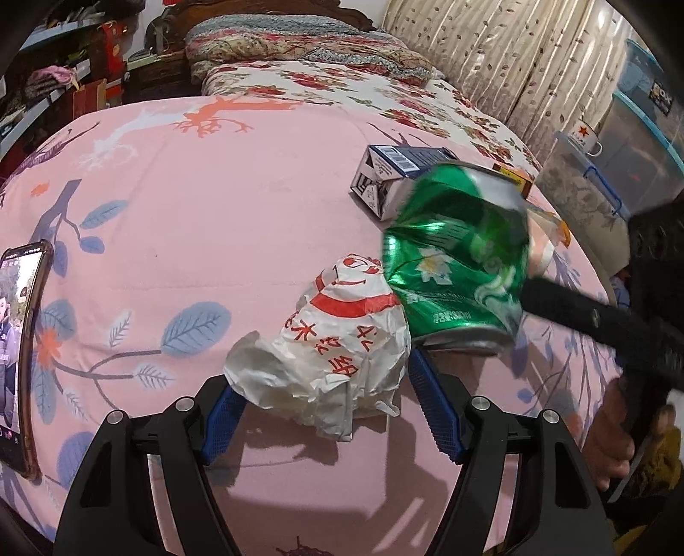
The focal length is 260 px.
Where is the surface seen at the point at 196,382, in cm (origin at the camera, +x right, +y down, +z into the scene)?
(-6.9, 4.7, 11.1)

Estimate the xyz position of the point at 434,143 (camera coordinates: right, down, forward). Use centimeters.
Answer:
(18.4, -26.8, 40.8)

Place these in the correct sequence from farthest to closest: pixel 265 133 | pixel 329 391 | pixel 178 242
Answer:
pixel 265 133 > pixel 178 242 > pixel 329 391

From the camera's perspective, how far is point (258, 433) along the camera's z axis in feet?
0.354

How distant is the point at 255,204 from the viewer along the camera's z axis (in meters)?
0.186

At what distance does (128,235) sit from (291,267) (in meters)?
0.123

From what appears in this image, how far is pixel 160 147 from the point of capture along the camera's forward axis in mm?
204

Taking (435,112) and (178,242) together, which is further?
(435,112)

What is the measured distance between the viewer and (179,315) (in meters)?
0.126

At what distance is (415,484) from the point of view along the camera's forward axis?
110 mm

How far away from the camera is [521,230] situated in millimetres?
112

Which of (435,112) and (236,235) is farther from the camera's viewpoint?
(435,112)

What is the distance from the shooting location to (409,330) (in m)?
0.112

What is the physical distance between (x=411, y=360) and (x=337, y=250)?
97 mm

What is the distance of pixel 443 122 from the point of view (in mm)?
761

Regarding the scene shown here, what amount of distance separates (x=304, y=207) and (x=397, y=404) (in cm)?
15.4

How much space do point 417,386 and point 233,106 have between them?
417 mm

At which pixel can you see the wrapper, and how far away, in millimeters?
(324, 355), 86 millimeters
